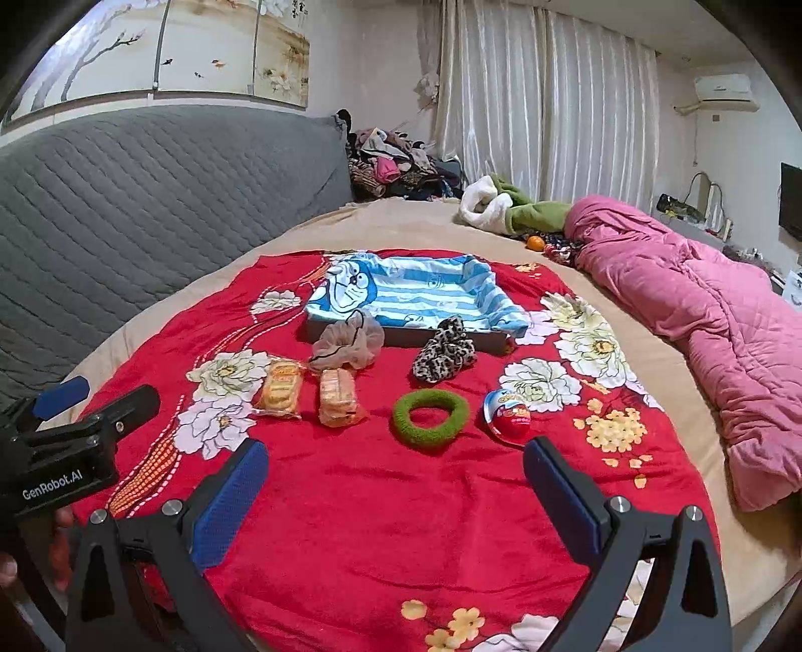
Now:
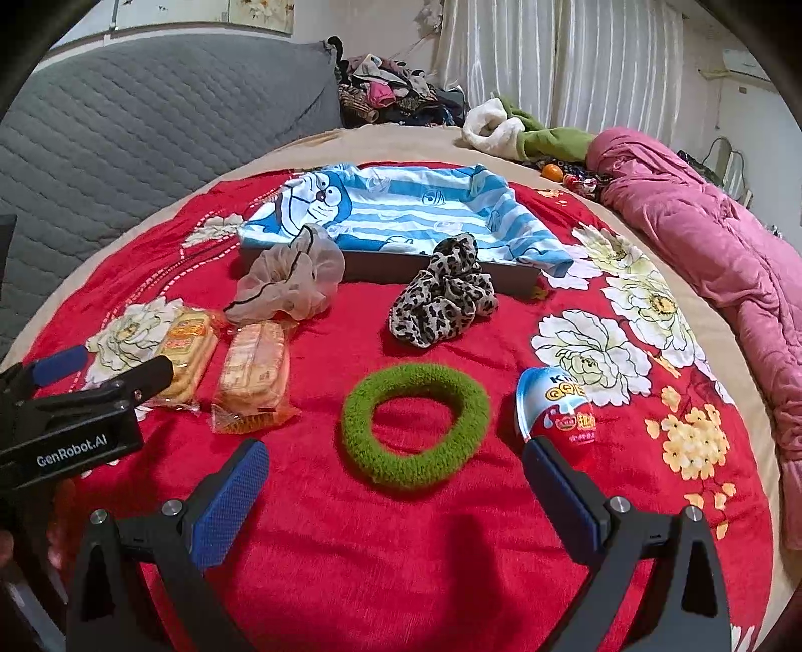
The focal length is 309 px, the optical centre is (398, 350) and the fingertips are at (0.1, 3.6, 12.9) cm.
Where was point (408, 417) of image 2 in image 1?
[426, 416]
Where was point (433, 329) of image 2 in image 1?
[438, 372]
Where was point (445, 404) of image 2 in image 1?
[445, 410]
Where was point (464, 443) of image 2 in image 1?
[454, 425]
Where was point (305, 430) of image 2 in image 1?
[371, 424]
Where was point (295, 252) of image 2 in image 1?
[353, 327]
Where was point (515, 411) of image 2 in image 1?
[483, 412]
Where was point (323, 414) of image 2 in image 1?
[379, 417]
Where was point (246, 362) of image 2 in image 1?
[336, 389]
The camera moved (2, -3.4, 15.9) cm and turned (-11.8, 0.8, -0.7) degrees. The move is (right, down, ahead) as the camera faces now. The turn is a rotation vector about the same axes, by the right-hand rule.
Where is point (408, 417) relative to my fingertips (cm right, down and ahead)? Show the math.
Match in image 1: (426, 416)
Lens distortion: small
With the camera's turn undone = (426, 416) rotated by (11.8, -0.8, 0.7) degrees = (421, 352)
Parallax in y = 352 − 417 = -65 px
Pixels from centre = 352 − 350 = 2 px
Depth = (focal length × move down − pixels from centre × move ahead) / parallax = (309 × (-3.4) − 2 × 15.9) / (-65) = (-1050.6 − 31.8) / (-65) = -1082.4 / (-65) = 16.7 cm
Right of the camera = (x − centre x) × depth / focal length = (408 − 398) × 16.7 / 309 = 0.5 cm
Down from the camera = (y − centre y) × depth / focal length = (417 − 350) × 16.7 / 309 = 3.6 cm
Offset = (right, down, depth) − fingertips = (0.5, 3.6, 16.7) − (0.1, 3.6, 12.9) = (0.4, 0.0, 3.8) cm
Is that point where the fingertips would close? no
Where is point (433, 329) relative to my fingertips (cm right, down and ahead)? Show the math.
Match in image 1: (438, 372)
Lens distortion: small
With the camera's turn undone = (438, 372) rotated by (11.8, -0.8, 0.7) degrees = (434, 309)
Parallax in y = 309 − 329 = -20 px
Pixels from centre = 309 − 350 = -41 px
Depth = (focal length × move down − pixels from centre × move ahead) / parallax = (309 × (-3.4) − (-41) × 15.9) / (-20) = (-1050.6 − (-651.9)) / (-20) = -398.7 / (-20) = 19.9 cm
Right of the camera = (x − centre x) × depth / focal length = (433 − 398) × 19.9 / 309 = 2.3 cm
Down from the camera = (y − centre y) × depth / focal length = (329 − 350) × 19.9 / 309 = -1.4 cm
Offset = (right, down, depth) − fingertips = (2.3, -1.4, 19.9) − (0.1, 3.6, 12.9) = (2.2, -5.0, 7.0) cm
Is that point where the fingertips would close? no
